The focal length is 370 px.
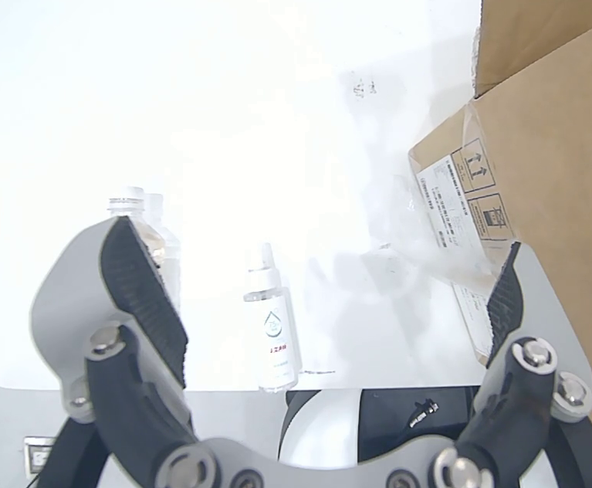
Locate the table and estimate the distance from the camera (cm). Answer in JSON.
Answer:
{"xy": [197, 49], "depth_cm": 38.0}

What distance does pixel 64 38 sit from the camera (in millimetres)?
383

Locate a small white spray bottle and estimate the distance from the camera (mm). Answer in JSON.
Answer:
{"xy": [272, 321], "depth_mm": 343}

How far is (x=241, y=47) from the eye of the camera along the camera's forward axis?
0.38 m

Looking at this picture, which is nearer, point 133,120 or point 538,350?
point 538,350

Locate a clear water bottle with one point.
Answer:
(148, 227)

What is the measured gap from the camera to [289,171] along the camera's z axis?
0.38 m

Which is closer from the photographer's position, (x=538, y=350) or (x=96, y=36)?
(x=538, y=350)

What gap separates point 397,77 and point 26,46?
0.39 m

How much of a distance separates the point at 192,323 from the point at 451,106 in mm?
356

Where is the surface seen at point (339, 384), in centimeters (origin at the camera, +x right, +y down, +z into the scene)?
(4.5, 14.7, 38.8)

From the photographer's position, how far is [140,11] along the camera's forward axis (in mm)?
381

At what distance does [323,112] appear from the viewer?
37.9 centimetres

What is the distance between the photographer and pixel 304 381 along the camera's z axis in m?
0.39

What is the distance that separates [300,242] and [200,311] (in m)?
0.12

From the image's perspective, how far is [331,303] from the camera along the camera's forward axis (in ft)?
1.26

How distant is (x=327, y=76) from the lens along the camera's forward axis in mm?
378

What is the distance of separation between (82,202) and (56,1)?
0.22m

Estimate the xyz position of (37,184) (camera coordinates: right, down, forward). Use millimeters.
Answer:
(-264, -60, 388)
